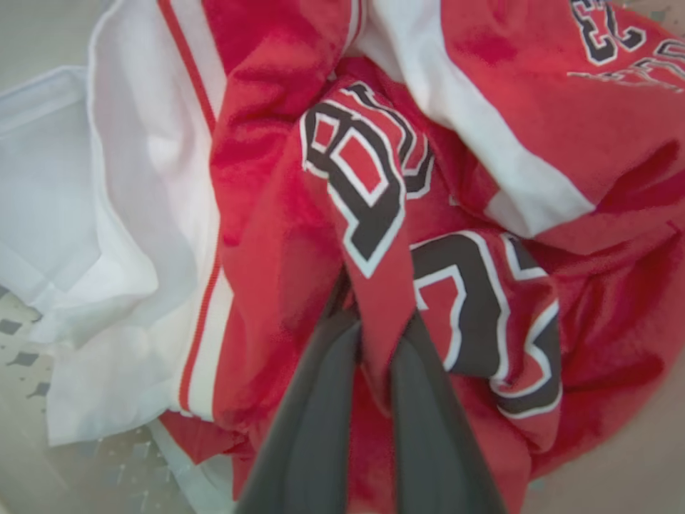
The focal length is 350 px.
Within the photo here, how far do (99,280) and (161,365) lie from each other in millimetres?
45

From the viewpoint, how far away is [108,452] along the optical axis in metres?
0.128

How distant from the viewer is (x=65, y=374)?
13.7 cm

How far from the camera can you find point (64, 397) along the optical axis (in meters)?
0.131

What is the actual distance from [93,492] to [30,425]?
0.103 feet

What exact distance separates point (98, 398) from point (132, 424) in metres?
0.017

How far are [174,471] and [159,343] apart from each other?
0.054m

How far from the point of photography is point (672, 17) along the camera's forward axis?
0.743 feet

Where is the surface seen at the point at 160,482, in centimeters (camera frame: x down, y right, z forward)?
(8.9, -7.1, 13.2)

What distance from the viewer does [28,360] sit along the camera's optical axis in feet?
0.426

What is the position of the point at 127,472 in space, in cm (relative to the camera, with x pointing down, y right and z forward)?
(8.1, -8.1, 12.8)

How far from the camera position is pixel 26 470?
106 mm

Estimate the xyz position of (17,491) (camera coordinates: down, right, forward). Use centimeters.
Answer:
(7.1, -9.9, 10.1)

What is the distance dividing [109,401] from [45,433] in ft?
0.076

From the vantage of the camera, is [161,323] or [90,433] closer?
[90,433]

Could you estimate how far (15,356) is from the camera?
0.127 m

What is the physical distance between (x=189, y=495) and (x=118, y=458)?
0.105 feet

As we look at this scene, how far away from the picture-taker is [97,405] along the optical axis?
135 mm

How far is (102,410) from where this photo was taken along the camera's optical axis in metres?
0.135
